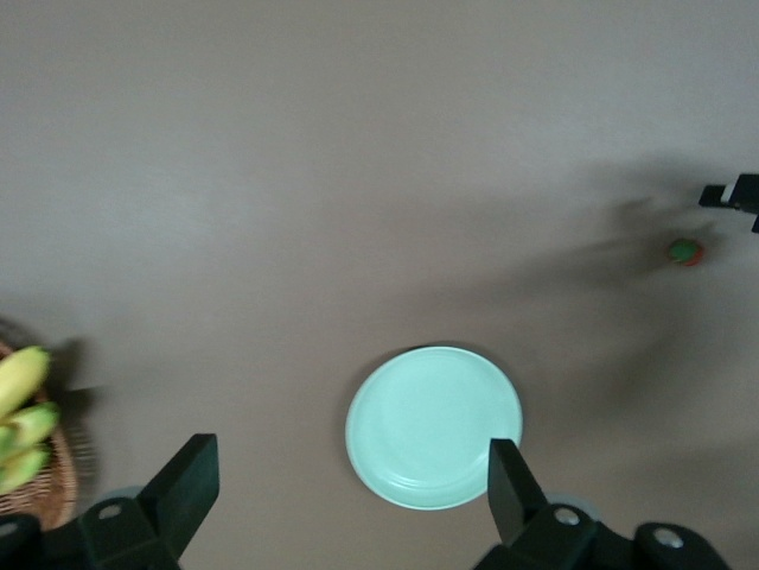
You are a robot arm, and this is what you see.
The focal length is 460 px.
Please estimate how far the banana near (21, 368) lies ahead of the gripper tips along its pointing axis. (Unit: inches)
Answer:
10.6 in
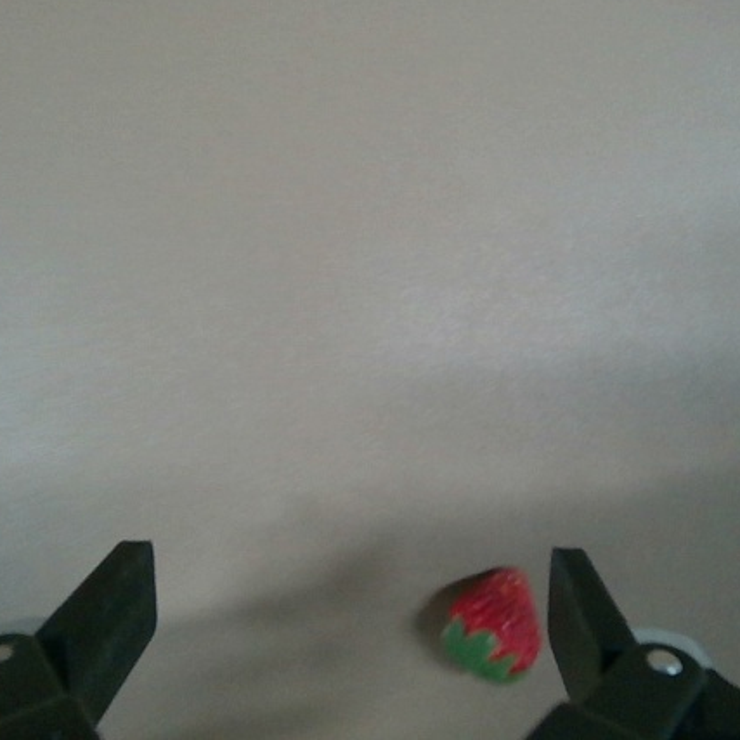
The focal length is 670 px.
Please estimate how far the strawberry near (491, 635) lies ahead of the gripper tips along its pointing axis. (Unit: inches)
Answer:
1.9 in
